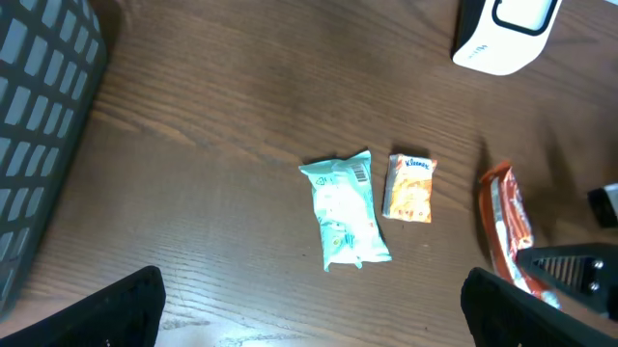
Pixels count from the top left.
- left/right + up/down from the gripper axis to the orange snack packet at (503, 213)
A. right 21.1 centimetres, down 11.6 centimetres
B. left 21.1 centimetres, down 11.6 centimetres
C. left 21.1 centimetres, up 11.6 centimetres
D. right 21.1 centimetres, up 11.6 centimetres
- A. right 21.1 centimetres, down 11.6 centimetres
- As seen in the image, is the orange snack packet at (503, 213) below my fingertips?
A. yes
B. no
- B. no
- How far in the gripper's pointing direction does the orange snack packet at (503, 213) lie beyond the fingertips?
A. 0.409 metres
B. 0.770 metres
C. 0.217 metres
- C. 0.217 metres
